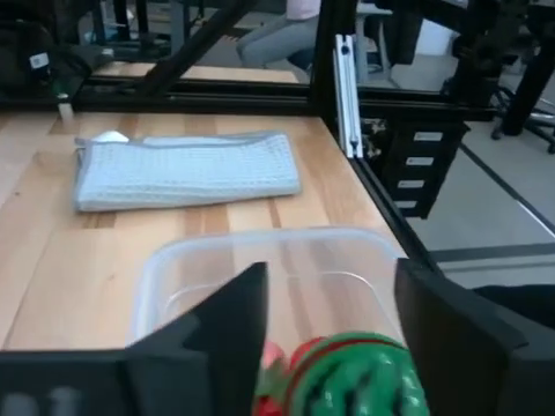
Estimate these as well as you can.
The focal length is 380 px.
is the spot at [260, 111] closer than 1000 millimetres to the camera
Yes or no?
Yes.
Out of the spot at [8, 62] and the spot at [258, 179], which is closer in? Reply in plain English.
The spot at [258, 179] is closer to the camera.
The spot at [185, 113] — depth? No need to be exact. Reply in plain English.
I'd say 472 millimetres.
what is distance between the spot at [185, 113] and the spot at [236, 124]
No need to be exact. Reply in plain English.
Straight line: 66 millimetres.
